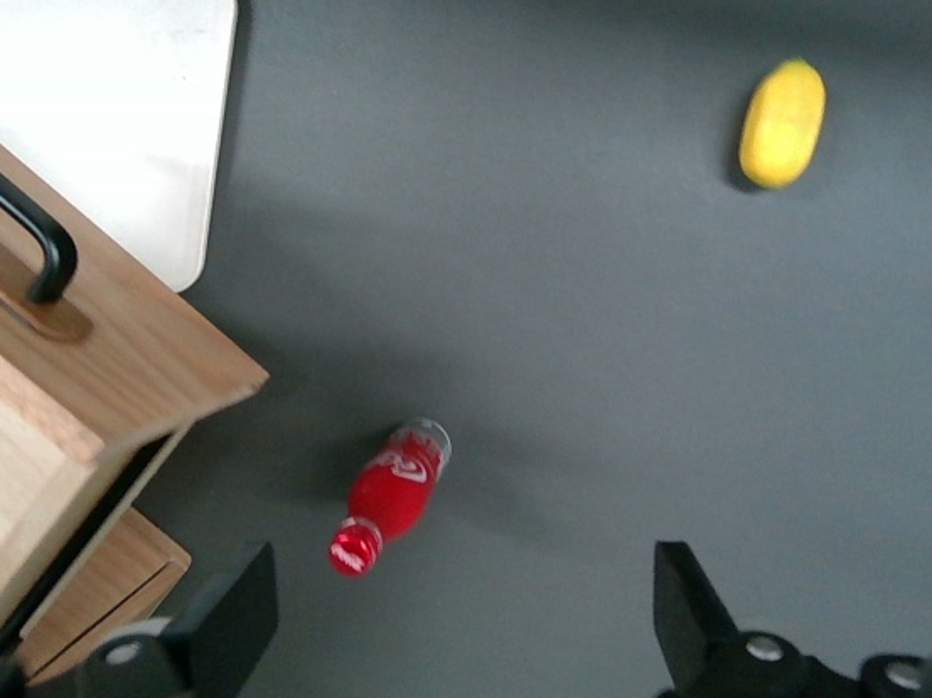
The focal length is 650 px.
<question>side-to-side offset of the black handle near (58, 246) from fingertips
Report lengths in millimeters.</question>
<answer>For the black handle near (58, 246): 182 millimeters left.</answer>
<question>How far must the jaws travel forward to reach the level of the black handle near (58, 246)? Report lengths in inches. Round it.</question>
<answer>Around 5 inches forward.</answer>
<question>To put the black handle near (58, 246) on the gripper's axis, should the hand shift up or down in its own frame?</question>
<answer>Go up.</answer>
